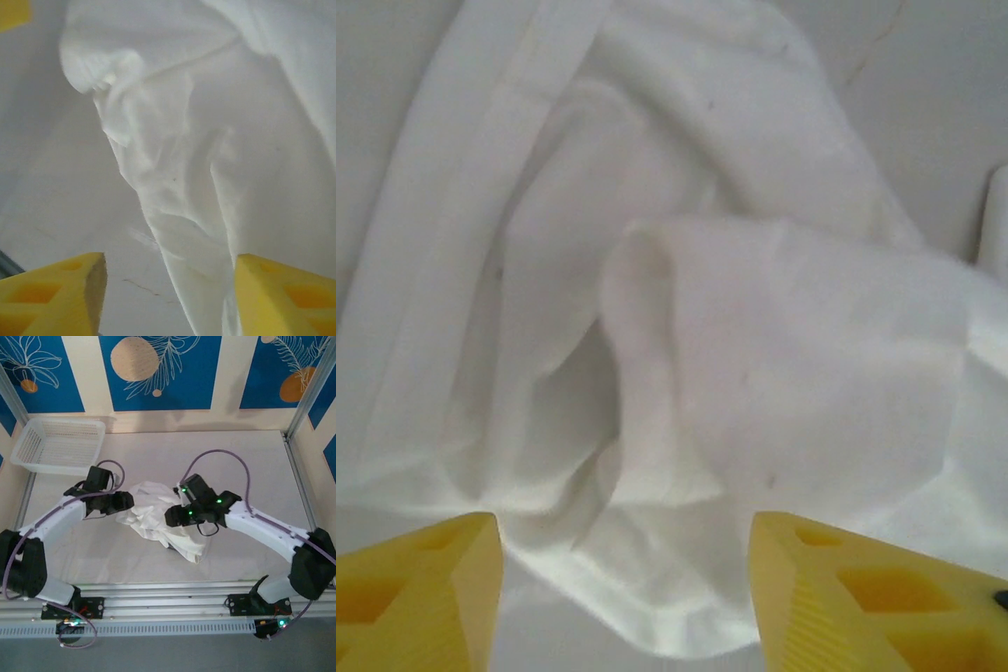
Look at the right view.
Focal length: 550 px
For the jaws to reach the t-shirt at 728,364, they need to travel 2.6 cm right, 0.6 cm up and 5.2 cm forward.
